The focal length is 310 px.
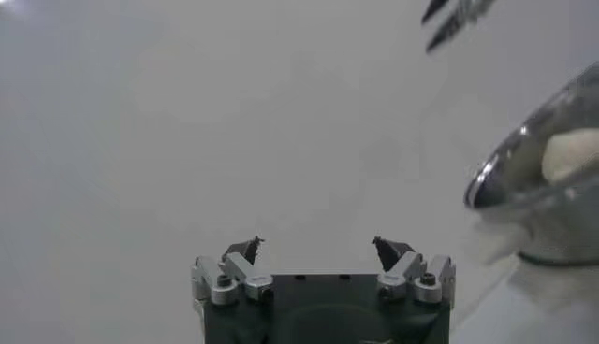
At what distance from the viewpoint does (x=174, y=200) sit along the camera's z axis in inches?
27.27

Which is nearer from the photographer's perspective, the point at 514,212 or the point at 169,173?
the point at 514,212

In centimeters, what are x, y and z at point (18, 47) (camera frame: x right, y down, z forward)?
(-63.5, -29.3, 69.2)

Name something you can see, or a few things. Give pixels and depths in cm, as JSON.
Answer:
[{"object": "bun", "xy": [573, 152], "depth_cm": 34.5}]

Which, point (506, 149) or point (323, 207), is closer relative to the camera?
point (506, 149)

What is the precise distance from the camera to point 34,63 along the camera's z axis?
69.7cm

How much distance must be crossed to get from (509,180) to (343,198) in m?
0.32

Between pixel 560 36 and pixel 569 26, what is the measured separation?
0.03 m

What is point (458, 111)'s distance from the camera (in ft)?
2.15

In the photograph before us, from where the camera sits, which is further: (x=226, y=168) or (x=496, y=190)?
(x=226, y=168)

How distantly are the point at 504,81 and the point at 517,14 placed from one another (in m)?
0.16

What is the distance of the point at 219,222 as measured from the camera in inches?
26.89

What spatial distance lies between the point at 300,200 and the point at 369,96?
27.3 centimetres

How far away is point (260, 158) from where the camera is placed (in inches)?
27.11

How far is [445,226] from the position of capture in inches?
24.96

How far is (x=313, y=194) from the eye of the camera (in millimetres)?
671

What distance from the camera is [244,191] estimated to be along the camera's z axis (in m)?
0.69

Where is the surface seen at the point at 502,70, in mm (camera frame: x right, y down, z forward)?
(436, -229, 659)
